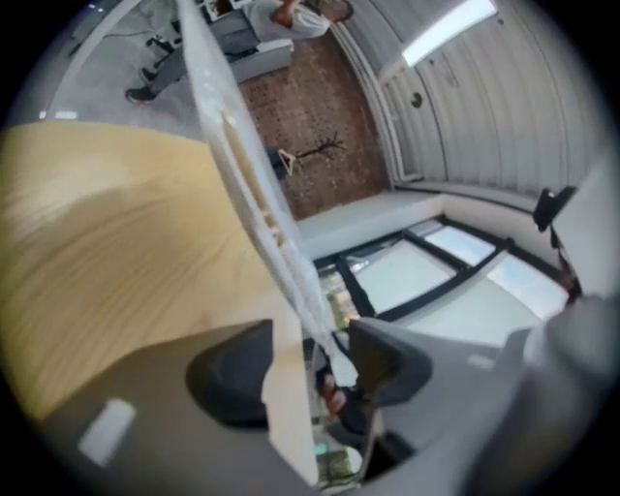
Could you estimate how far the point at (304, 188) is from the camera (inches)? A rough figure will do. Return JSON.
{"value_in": 96}
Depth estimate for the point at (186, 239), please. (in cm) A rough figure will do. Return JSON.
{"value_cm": 16}
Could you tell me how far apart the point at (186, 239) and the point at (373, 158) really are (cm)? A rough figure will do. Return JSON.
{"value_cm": 302}
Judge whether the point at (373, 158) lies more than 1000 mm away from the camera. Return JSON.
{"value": true}
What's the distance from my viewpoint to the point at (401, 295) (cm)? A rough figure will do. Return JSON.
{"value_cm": 104}
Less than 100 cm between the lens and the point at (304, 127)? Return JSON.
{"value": false}
